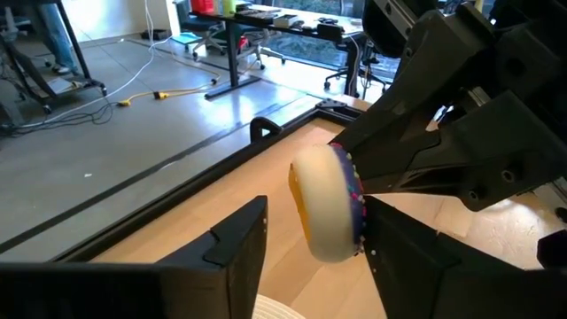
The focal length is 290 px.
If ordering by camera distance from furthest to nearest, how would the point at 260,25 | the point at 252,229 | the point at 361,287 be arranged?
the point at 260,25 > the point at 361,287 > the point at 252,229

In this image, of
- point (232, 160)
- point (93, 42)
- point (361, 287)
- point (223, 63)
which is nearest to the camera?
point (361, 287)

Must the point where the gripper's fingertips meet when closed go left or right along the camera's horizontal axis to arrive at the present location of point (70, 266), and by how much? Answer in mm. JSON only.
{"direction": "left", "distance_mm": 36}

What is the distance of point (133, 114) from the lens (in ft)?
8.274

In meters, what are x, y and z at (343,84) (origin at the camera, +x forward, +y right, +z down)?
(3.283, 0.654, -0.890)

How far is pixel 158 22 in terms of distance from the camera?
458.0 centimetres

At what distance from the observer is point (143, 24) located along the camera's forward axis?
4528 millimetres

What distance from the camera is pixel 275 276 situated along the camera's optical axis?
1.173 feet

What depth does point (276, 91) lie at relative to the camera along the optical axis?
3146 mm

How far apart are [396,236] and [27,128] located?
295.8cm

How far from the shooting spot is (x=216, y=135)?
7.538 feet

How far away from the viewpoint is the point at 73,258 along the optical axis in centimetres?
35.0

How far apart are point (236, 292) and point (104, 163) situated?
2.192 m

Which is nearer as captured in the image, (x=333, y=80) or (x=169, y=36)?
(x=333, y=80)

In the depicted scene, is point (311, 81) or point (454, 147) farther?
point (311, 81)

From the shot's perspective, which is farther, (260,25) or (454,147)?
(260,25)

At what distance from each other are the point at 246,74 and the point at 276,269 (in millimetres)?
3428

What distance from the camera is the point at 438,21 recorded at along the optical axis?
113mm

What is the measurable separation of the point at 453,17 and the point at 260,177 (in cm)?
43.5

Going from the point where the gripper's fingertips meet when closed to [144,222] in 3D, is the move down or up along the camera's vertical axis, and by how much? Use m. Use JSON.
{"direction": "down", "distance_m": 0.069}

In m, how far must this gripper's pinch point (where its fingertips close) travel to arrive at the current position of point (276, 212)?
0.347

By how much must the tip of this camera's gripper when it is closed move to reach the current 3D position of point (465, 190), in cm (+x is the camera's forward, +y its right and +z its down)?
(1.9, 7.1, -0.6)

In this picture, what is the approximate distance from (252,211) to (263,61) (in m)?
4.159

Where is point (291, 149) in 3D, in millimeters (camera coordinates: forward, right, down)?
(607, 12, -27)

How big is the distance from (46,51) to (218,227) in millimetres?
3637

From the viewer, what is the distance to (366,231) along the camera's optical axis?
0.104 meters

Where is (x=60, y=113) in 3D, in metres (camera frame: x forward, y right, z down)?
(2.436, -1.936, -0.416)
